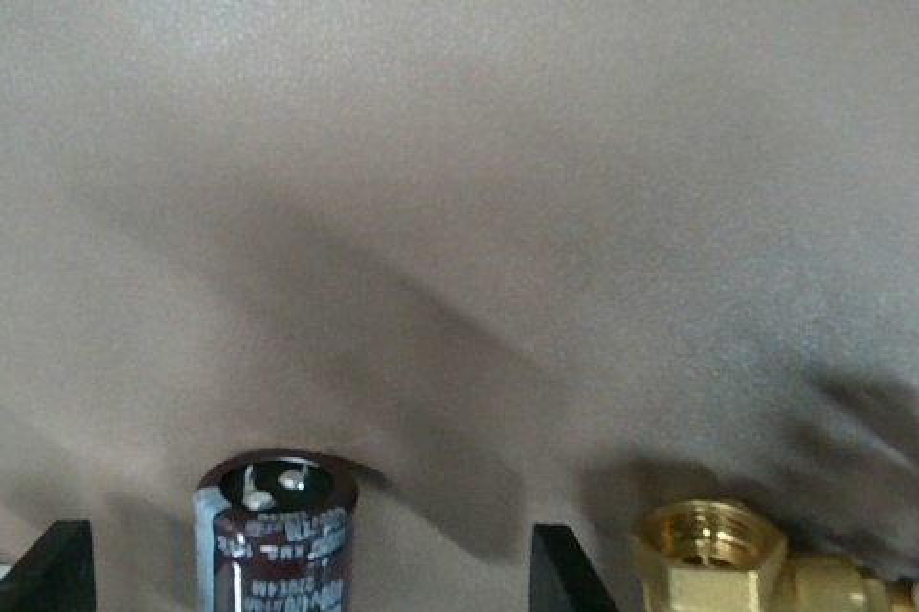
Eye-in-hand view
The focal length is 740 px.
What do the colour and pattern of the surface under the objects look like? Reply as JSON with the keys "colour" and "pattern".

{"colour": "greyish-brown", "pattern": "plain"}

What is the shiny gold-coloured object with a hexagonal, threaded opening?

A brass threaded fitting

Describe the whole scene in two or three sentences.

A dark brown cylindrical capacitor with pale printing and two metal terminals stands upright at the lower left, and a brass threaded fitting sits at the lower right. Two dark gripper fingertips poke in from the bottom edge. The rest of the view is a plain greyish-brown surface crossed by soft shadows.

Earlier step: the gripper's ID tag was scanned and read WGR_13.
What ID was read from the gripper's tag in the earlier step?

The gripper's tag read WGR_13.

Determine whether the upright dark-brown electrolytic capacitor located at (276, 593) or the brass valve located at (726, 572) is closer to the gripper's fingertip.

the upright dark-brown electrolytic capacitor

